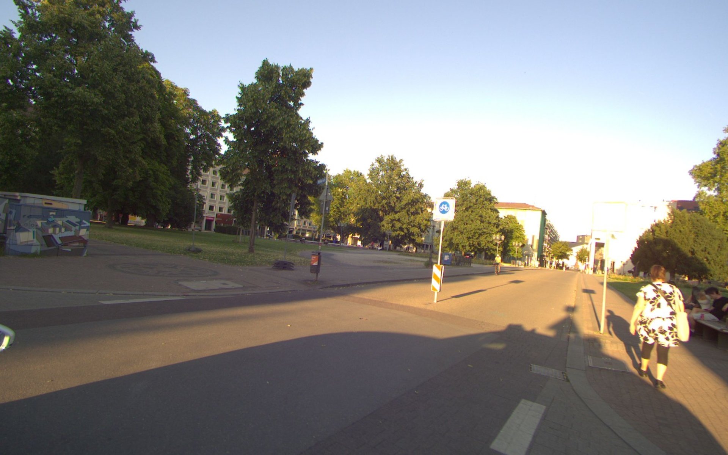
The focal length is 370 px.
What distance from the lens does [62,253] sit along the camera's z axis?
11.3 metres

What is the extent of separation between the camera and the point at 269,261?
1735 cm

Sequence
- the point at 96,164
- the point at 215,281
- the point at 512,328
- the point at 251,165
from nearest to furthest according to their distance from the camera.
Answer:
the point at 512,328 → the point at 215,281 → the point at 251,165 → the point at 96,164

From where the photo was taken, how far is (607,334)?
900 centimetres

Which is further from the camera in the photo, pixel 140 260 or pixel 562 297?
pixel 562 297

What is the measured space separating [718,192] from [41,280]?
348ft

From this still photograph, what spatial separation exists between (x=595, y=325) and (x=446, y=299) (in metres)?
4.07

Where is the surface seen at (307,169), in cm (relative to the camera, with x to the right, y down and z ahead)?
(-269, -303, 1725)

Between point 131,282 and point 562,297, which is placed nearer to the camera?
point 131,282

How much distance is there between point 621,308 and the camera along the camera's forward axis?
1508 cm

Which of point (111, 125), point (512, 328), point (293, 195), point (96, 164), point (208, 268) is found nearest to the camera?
point (512, 328)

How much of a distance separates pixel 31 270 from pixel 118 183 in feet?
72.6

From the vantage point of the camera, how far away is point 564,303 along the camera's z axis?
51.7 ft

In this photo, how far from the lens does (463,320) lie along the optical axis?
8.98 metres

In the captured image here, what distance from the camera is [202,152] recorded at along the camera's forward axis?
1888 inches

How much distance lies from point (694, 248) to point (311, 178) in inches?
3161

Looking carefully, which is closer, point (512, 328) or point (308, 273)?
point (512, 328)

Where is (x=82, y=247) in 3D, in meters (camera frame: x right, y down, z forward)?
(-8.89, 0.30, 11.73)

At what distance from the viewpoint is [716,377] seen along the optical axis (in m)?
5.90

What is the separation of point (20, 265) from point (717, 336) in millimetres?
16952

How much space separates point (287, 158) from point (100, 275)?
11.2 meters

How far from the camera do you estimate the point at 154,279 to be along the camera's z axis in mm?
9677

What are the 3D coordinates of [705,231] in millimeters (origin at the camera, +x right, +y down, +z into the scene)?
(62293, -1031, 68606)
